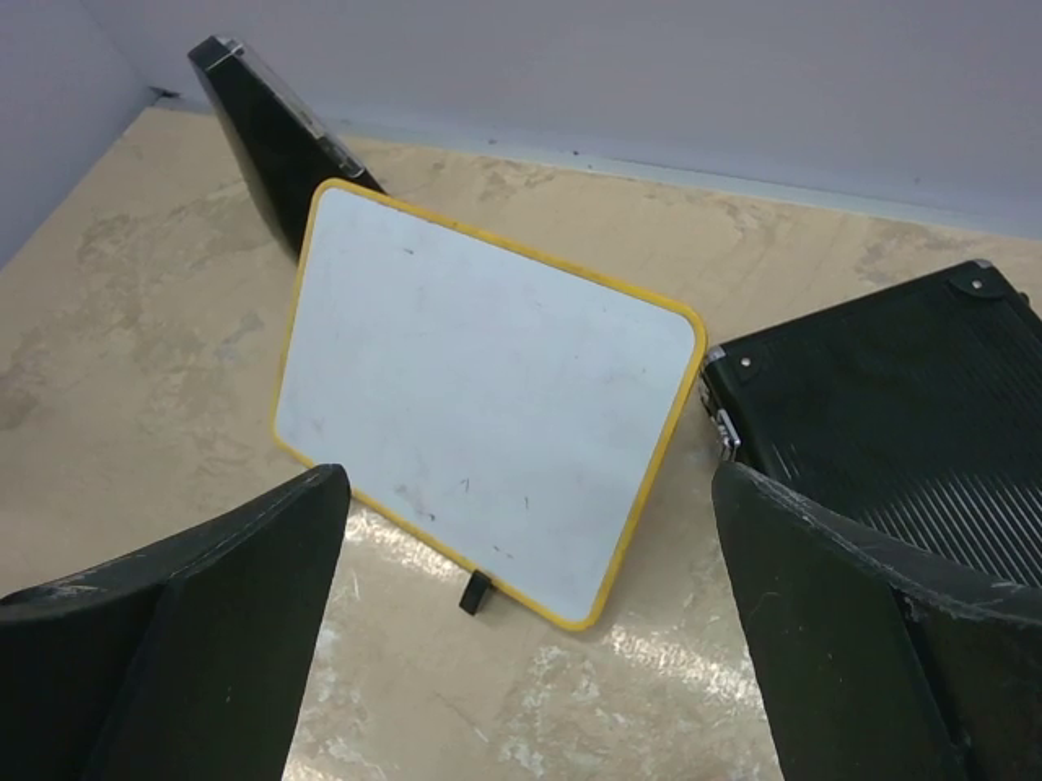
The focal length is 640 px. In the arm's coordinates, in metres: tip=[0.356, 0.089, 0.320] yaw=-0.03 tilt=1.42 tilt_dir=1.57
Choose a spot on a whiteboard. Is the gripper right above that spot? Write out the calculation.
Whiteboard: at (494, 391)
Spot straight below the gripper: (624, 670)
Gap right in the picture ≈ -0.063 m
Gap up in the picture ≈ 0.150 m
Picture right, in the arm's axes = (cos(yaw), sin(yaw)) = (cos(-0.03), sin(-0.03)) = (1.000, -0.030)
Picture up, in the arm's axes = (-sin(yaw), cos(yaw)) = (0.030, 1.000)
Move = gap right × picture right + gap up × picture up = -0.063 × (1.000, -0.030) + 0.150 × (0.030, 1.000) = (-0.059, 0.152) m
New position = tip + move = (0.356, 0.089) + (-0.059, 0.152) = (0.297, 0.241) m
Length of the move = √((-0.059)² + 0.152²) = 0.163 m
Lined up (within 0.02 m)? 0.163 ≥ 0.02, so no
